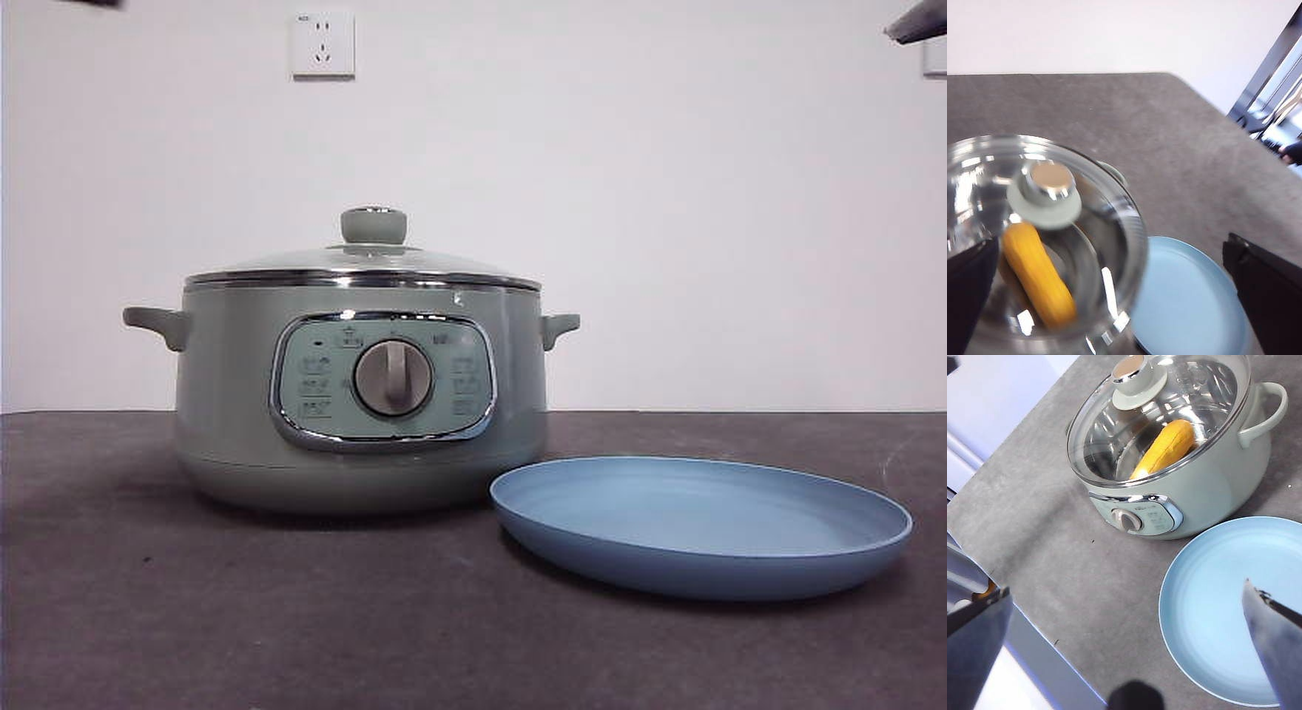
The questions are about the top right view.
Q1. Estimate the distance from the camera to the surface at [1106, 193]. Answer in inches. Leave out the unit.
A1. 16.5

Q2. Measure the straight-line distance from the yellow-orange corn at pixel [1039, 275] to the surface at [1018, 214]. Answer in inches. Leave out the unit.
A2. 2.5

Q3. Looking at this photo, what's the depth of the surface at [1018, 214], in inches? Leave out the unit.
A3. 12.0

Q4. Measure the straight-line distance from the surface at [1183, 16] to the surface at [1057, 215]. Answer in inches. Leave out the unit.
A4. 35.7

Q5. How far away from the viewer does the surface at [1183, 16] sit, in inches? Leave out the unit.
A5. 40.1

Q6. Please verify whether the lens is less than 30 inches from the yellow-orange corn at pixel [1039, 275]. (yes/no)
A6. yes

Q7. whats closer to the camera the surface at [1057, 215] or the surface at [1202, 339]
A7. surface at [1057, 215]

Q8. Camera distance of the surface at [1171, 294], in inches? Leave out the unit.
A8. 19.5

